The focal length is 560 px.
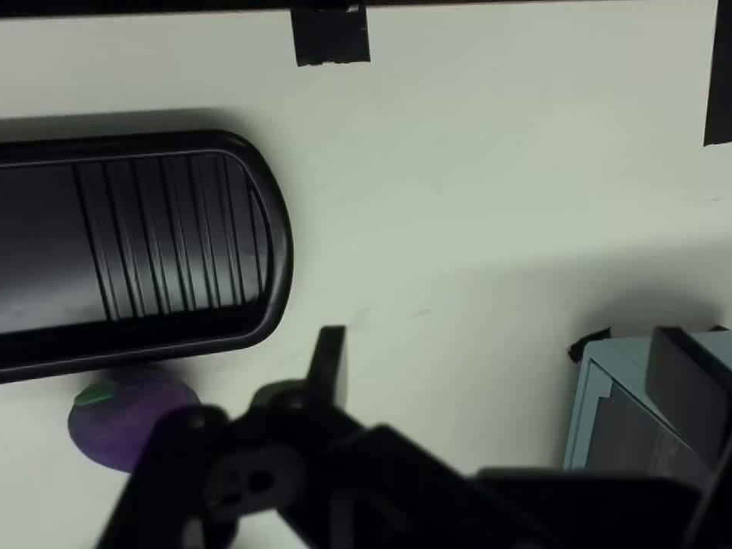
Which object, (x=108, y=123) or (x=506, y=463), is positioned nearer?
(x=108, y=123)

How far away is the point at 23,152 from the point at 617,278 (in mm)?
456

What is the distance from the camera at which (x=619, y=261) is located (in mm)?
479

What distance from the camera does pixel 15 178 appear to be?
1.175ft

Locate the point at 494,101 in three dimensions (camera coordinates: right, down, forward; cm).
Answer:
(9.5, -12.8, 40.9)

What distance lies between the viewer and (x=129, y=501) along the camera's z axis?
0.293 ft

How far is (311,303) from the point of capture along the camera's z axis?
1.423ft

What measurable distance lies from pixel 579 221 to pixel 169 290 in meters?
0.325

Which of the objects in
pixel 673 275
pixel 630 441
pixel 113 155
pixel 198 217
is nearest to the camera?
pixel 113 155

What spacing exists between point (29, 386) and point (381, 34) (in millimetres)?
350

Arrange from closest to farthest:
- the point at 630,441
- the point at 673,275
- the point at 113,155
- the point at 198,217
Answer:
the point at 113,155 → the point at 198,217 → the point at 630,441 → the point at 673,275

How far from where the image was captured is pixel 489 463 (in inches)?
20.76

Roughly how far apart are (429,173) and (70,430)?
12.01 inches

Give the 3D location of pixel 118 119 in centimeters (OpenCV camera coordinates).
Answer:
(-15.8, -9.9, 36.4)

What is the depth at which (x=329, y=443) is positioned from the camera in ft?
0.317

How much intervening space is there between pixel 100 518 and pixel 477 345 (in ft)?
1.112

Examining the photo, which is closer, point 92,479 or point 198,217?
point 198,217

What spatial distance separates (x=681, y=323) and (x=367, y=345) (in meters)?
0.302

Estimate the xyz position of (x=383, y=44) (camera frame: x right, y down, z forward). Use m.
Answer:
(0.012, -0.156, 0.381)

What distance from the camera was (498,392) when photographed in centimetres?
50.0

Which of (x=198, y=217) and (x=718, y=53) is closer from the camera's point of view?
(x=198, y=217)

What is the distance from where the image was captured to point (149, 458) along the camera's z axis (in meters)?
0.099

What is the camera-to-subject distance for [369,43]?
0.378 meters
